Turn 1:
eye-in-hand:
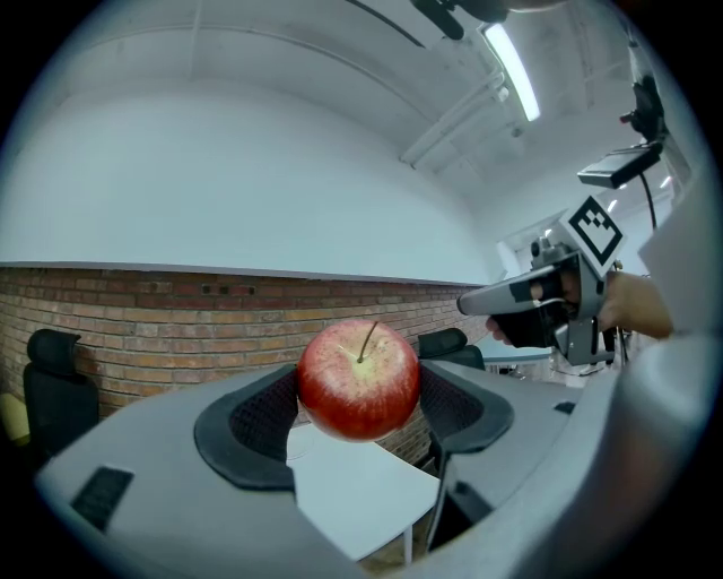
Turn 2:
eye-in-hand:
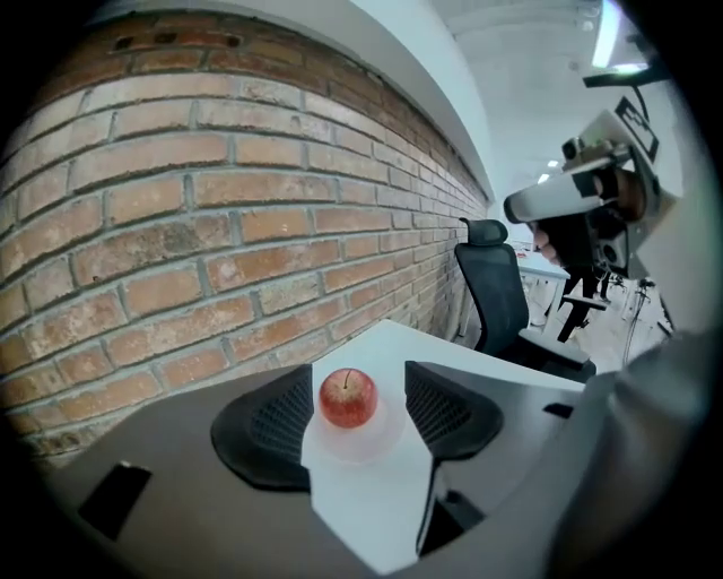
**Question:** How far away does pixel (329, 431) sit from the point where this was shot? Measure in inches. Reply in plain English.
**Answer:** It's roughly 7.8 inches from the lens.

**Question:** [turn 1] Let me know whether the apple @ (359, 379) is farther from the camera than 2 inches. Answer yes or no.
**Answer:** Yes

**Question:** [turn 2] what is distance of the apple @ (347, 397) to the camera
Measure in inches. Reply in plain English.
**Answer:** I'd estimate 7.0 inches.

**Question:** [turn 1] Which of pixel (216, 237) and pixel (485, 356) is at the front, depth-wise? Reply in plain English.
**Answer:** It's pixel (216, 237).

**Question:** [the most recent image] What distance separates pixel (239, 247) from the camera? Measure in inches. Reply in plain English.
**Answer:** It's 8.1 inches away.

